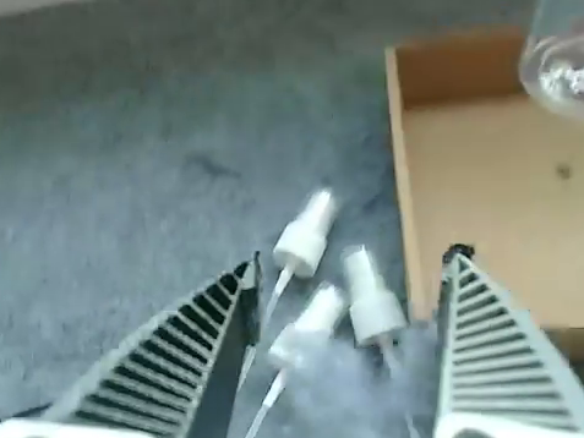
The z-distance from the camera to the spot at pixel <424, 122> is 0.311 metres.
Seen from the camera, the spot at pixel <410, 426> lies at a depth of 0.234 metres.
Between the spot at pixel <59, 107> and the spot at pixel <415, 324>, the distance is 0.285 metres.
In camera coordinates, the spot at pixel <415, 324> has a depth of 0.217 metres.
Depth comparison of the spot at pixel <59, 107> and the spot at pixel <542, 387>: the farther is the spot at pixel <59, 107>.
The estimated distance from the spot at pixel <542, 387> to the spot at pixel <217, 104> is 0.293 metres.
Of the spot at pixel <217, 104> and the spot at pixel <447, 386>, the camera is farther from the spot at pixel <217, 104>.
